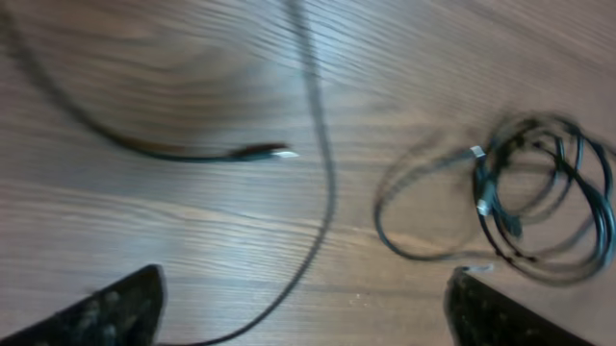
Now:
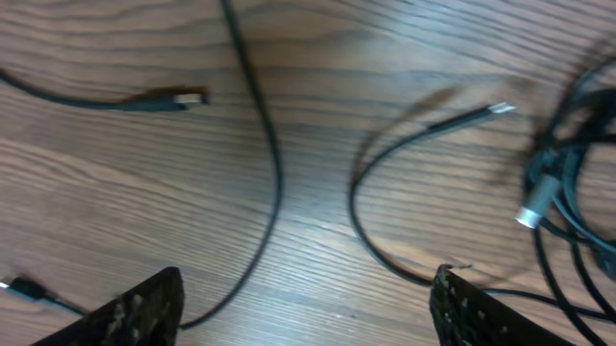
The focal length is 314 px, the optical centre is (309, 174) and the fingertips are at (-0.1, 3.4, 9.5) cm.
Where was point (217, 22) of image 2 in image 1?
[301, 97]
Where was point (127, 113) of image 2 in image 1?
[224, 164]
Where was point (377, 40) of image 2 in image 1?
[396, 107]
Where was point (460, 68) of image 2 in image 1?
[440, 122]
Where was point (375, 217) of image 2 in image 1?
[389, 219]
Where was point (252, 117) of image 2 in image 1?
[318, 159]
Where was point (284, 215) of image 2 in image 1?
[331, 226]
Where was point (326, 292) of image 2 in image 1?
[351, 279]
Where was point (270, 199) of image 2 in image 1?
[322, 216]
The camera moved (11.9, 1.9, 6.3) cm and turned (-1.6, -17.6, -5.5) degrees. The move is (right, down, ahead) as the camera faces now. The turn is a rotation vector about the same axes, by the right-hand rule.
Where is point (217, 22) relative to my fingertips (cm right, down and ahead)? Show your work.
Match in image 1: (301, 97)
Lens distortion: small
Corrected for the turn = (301, 97) rotated by (1.6, 17.6, 5.5) degrees = (409, 88)
Disparity in x = 409 - 217 = 192 px
Pixels from centre = 409 - 309 = 100 px
Depth = (focal length · move right - pixels from centre · move ahead) / disparity = (314 · 11.9 - 100 · 6.3) / 192 = (3736.6 - 630) / 192 = 3106.6 / 192 = 16.2 cm
Right of the camera = (x - centre x) · depth / focal length = (217 - 309) · 16.2 / 314 = -4.7 cm
Down from the camera = (y - centre y) · depth / focal length = (22 - 174) · 16.2 / 314 = -7.8 cm
From the fingertips = (right, down, depth) - fingertips = (-4.7, -7.8, 16.2) - (-0.1, 3.4, 9.5) = (-4.6, -11.2, 6.7) cm
Between the fingers? no
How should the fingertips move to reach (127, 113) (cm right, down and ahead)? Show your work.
Match in image 1: (224, 164)
Lens distortion: small
Corrected for the turn = (224, 164) rotated by (1.6, 17.6, 5.5) degrees = (324, 152)
Disparity in x = 324 - 127 = 197 px
Pixels from centre = 324 - 309 = 15 px
Depth = (focal length · move right - pixels from centre · move ahead) / disparity = (314 · 11.9 - 15 · 6.3) / 197 = (3736.6 - 94.5) / 197 = 3642.1 / 197 = 18.5 cm
Right of the camera ≈ -10.9 cm
Down from the camera ≈ -3.6 cm
From the fingertips = (right, down, depth) - fingertips = (-10.9, -3.6, 18.5) - (-0.1, 3.4, 9.5) = (-10.8, -7.0, 9.0) cm
Between the fingers? no
